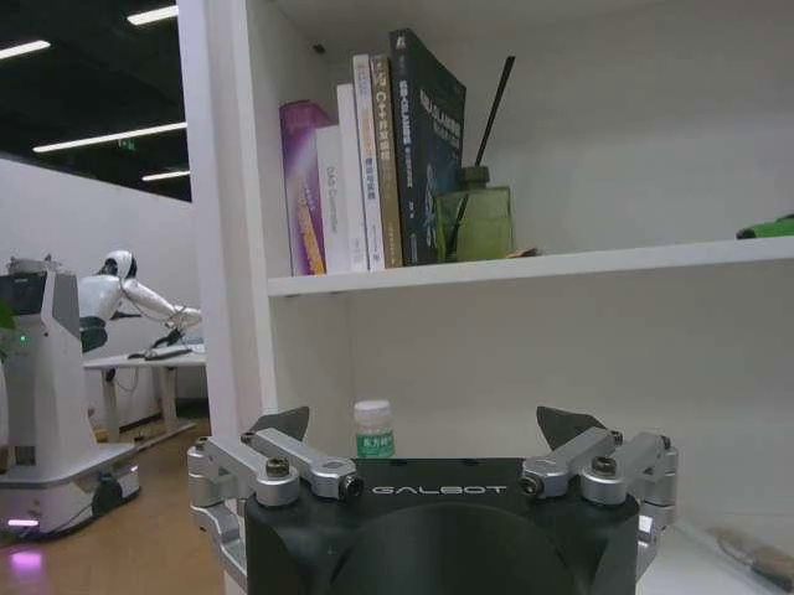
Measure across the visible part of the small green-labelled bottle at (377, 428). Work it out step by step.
True size ~ 3.8 cm
Endpoints: (356, 430), (392, 428)
Size in pixels = sqrt((392 - 356)**2 + (430 - 428)**2) = 36 px
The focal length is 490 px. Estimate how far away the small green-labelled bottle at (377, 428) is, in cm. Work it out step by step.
Depth = focal length * true size / size in pixels = 490 * 3.8 / 36 = 51.7 cm
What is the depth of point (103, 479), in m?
2.50
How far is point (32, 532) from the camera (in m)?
2.29
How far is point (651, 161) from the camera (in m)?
0.64
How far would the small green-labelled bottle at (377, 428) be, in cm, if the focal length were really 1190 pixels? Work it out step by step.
Depth = focal length * true size / size in pixels = 1190 * 3.8 / 36 = 125.6 cm
